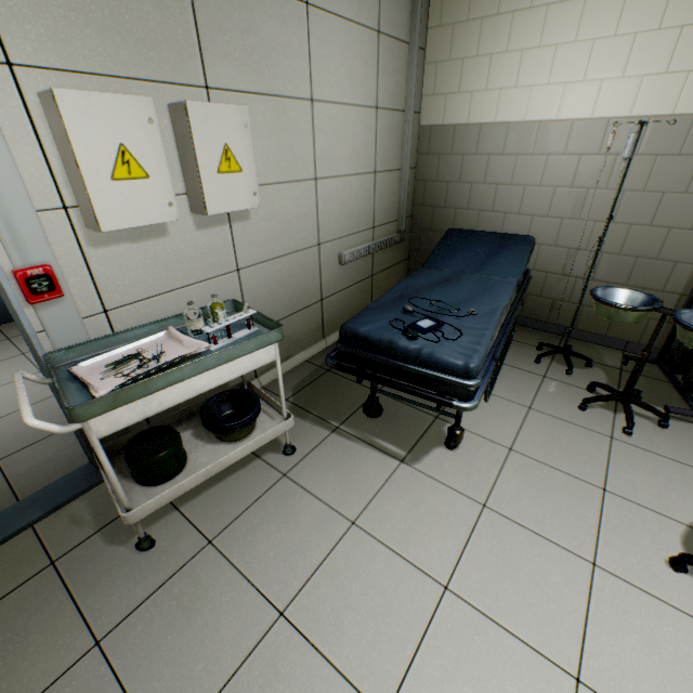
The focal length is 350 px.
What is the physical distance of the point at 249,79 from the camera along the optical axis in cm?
198

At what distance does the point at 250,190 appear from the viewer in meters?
2.01

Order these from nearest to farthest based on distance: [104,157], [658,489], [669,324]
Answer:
[104,157], [658,489], [669,324]

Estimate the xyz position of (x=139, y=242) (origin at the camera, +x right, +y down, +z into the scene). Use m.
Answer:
(-1.06, -0.54, 1.78)

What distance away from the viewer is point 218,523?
1.78 metres

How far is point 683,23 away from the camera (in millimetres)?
2293

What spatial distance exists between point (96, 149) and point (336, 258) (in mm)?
1924

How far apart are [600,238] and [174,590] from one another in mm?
3310

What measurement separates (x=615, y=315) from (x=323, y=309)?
85.0 inches

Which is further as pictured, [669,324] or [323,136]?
[669,324]

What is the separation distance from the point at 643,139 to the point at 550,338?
172cm

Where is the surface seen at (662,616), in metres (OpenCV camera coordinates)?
(1.29, 1.10, 1.41)

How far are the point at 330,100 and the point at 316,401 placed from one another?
86.7 inches

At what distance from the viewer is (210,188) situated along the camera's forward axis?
5.98 feet

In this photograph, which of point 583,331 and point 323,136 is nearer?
point 323,136

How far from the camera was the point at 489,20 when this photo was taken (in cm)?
288

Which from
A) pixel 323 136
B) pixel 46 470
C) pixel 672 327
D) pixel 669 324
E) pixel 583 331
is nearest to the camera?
pixel 46 470

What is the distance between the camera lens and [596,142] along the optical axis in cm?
278

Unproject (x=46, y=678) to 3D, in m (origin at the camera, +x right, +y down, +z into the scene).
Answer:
(-1.09, 1.21, 1.26)

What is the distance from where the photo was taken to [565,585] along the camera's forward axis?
152 cm

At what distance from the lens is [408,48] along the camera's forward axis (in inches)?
119

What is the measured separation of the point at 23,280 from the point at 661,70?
4.04m

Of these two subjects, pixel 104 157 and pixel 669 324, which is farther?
pixel 669 324
